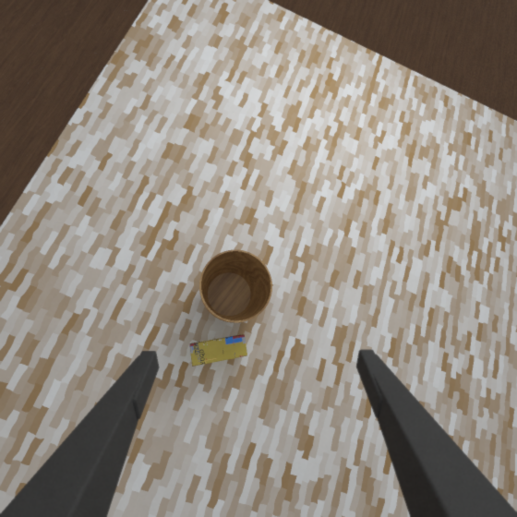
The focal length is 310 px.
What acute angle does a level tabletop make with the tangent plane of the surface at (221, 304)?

0°

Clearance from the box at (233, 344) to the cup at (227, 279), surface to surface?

1.8 cm

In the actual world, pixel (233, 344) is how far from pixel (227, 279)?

10.3 cm

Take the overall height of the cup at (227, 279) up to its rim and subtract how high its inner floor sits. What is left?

8.4 cm

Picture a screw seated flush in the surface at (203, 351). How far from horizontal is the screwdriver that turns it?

90°

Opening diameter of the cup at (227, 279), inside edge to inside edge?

8.5 cm

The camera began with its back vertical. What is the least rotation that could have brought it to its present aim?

72°

